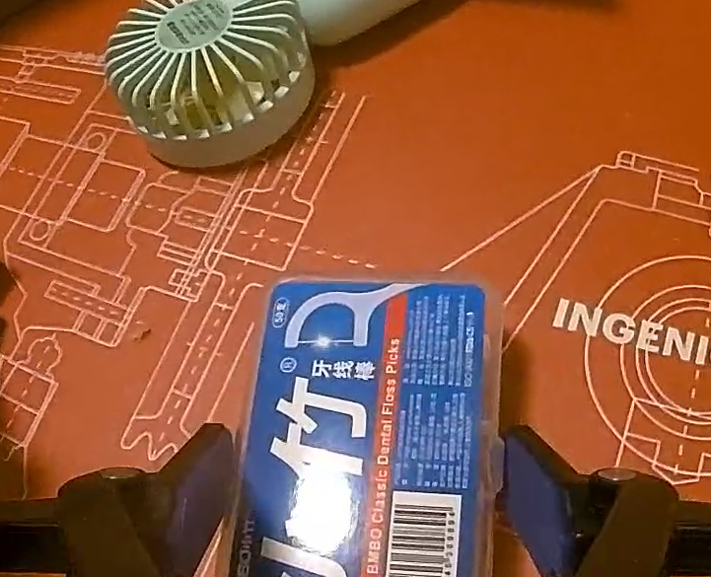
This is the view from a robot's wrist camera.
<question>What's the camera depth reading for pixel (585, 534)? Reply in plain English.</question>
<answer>9 cm or so.</answer>
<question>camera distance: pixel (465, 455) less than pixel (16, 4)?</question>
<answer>yes</answer>
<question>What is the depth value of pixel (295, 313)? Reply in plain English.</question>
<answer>Roughly 15 cm from the viewpoint.</answer>
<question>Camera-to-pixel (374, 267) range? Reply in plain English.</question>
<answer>I'd estimate 20 cm.</answer>
